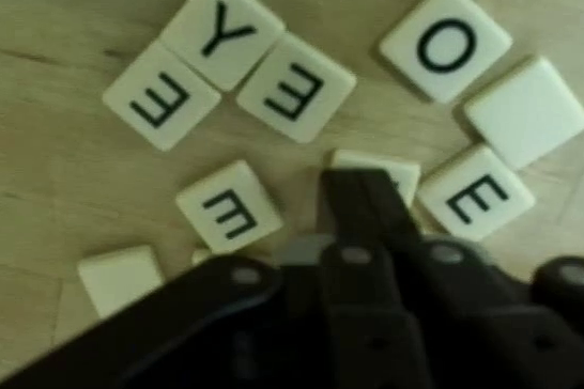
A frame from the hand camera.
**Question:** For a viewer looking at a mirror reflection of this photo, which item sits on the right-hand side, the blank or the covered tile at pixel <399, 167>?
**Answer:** The covered tile.

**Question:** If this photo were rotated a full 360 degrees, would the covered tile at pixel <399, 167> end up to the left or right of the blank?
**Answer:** Left.

